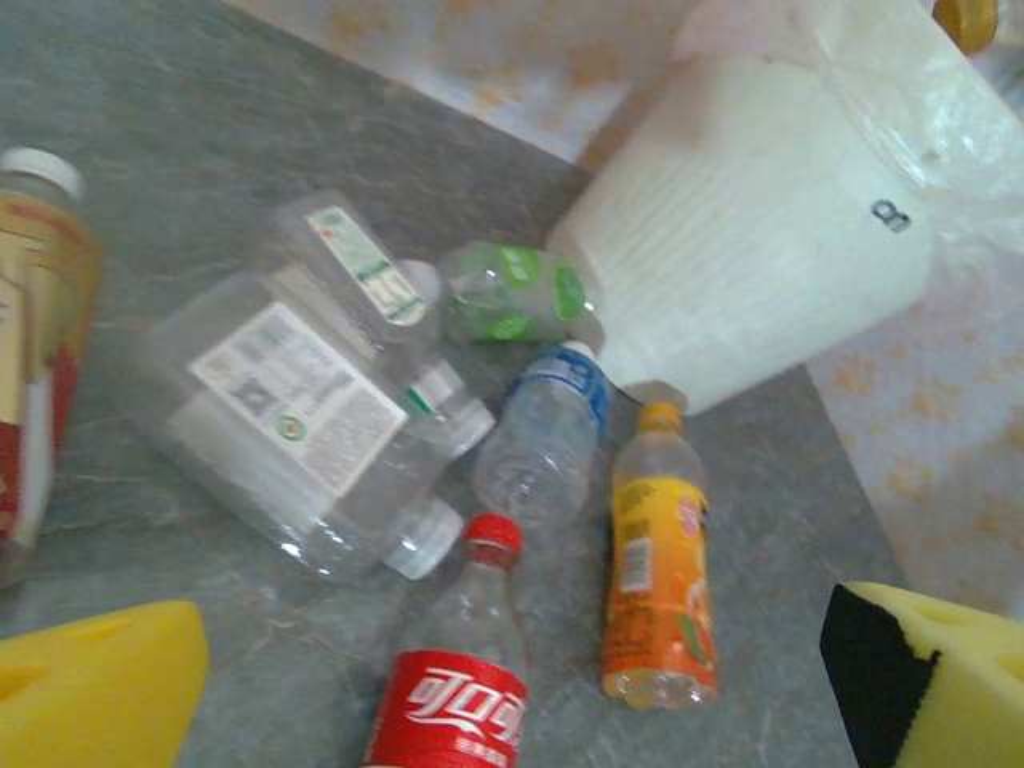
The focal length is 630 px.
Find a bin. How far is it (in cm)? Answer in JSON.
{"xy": [751, 272], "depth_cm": 41.2}
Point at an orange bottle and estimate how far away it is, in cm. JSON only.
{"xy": [655, 568], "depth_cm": 36.6}
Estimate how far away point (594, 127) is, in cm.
65.2
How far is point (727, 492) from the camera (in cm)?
54.0
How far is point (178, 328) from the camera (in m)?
0.267
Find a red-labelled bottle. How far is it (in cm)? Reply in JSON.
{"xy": [455, 687], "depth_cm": 25.3}
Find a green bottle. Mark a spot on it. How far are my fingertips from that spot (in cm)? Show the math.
Where the fingertips would meet: pixel (512, 618), depth: about 9.4 cm
Green bottle: pixel (509, 292), depth: about 41.3 cm
Ahead = object depth - fingertip depth = 41.3 - 9.4 = 31.9 cm
Right of the fingertips: about 0.2 cm
Down from the fingertips: about -9.6 cm
Distance = sqrt(ahead^2 + right^2 + down^2) = sqrt(31.9^2 + 0.2^2 + (-9.6)^2) = 33.3 cm
